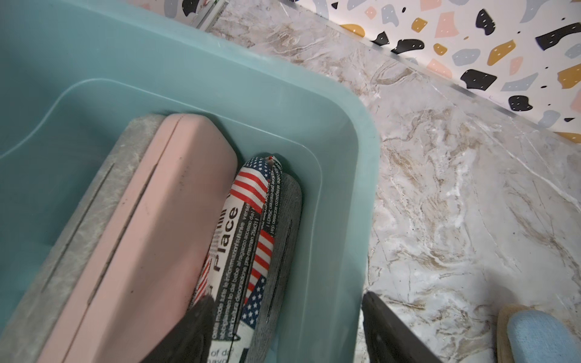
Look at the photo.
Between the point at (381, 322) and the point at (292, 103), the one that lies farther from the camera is the point at (292, 103).
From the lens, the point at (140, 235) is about 115 mm away.
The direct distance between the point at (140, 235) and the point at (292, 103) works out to 118 mm.
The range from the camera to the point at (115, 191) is 126 mm.
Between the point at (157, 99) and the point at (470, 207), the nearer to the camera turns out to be the point at (157, 99).
